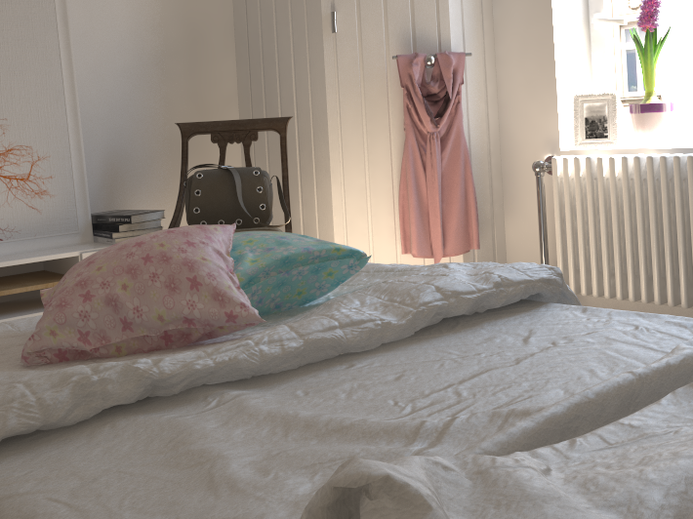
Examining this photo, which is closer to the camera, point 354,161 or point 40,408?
point 40,408

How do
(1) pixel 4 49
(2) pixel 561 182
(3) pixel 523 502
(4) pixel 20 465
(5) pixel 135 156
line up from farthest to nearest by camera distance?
(5) pixel 135 156, (2) pixel 561 182, (1) pixel 4 49, (4) pixel 20 465, (3) pixel 523 502

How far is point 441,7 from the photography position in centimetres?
339

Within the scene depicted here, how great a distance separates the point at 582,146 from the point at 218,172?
1432 millimetres

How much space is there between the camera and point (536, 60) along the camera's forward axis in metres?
3.47

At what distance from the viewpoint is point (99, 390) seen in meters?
1.09

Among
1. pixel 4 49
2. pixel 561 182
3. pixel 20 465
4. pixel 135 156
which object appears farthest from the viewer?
pixel 135 156

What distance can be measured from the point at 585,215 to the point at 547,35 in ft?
2.43

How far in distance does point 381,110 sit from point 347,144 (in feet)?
0.64

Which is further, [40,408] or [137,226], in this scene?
[137,226]

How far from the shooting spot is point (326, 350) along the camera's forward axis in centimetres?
134

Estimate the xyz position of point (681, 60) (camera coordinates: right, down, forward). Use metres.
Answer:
(1.29, -0.76, 3.30)

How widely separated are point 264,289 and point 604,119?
2.23 m

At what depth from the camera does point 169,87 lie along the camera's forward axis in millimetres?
3640

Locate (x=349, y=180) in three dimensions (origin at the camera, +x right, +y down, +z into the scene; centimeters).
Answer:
(1, -32, 351)

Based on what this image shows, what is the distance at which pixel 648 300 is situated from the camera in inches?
123

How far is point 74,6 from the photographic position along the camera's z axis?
10.8 ft

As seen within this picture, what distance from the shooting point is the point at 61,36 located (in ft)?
10.6

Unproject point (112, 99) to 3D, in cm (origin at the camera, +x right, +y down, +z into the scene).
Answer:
(-96, -65, 346)

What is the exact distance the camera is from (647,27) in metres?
3.20

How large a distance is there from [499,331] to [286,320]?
1.20ft

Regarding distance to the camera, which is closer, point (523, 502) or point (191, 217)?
point (523, 502)

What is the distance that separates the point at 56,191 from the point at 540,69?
6.46 feet
